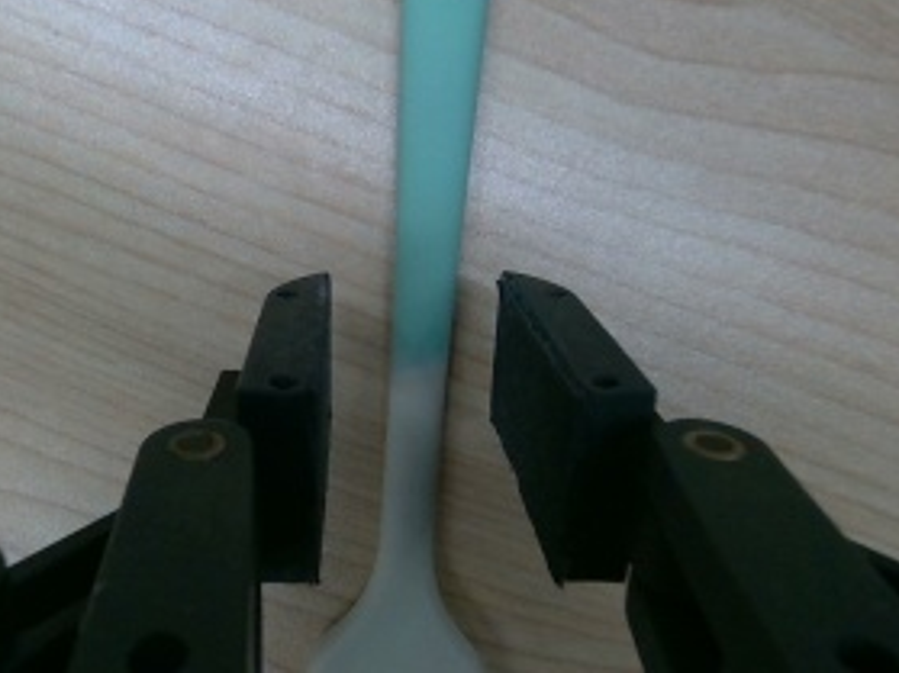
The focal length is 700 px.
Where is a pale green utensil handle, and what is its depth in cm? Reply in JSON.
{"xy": [449, 53], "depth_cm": 11.4}
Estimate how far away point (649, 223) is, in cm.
11.9
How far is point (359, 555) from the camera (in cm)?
11.9
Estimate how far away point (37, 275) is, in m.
0.12
